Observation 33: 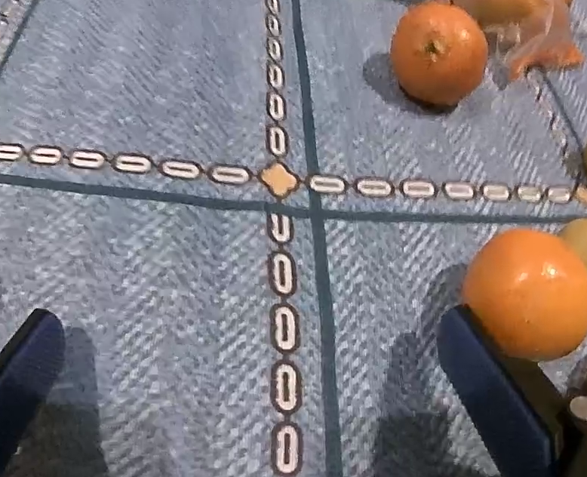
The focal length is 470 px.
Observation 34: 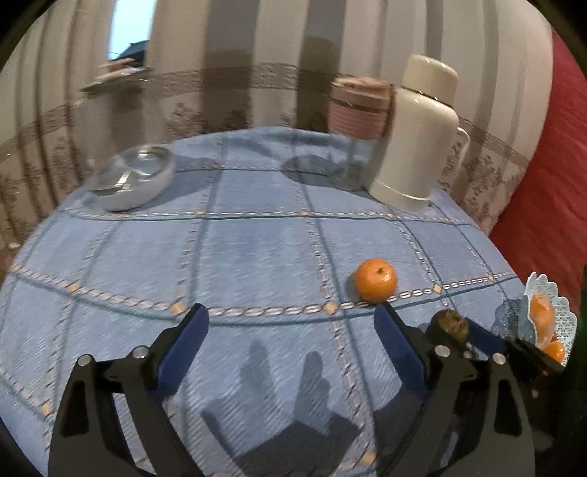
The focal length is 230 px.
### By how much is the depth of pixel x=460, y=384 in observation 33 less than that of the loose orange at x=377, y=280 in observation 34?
7.6 cm.

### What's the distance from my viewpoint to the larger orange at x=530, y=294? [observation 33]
10.7 cm.

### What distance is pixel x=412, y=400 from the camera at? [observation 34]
12.3 cm.

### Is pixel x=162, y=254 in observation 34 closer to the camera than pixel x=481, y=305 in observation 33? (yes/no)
No.

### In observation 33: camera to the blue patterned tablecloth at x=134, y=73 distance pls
16.2 cm.

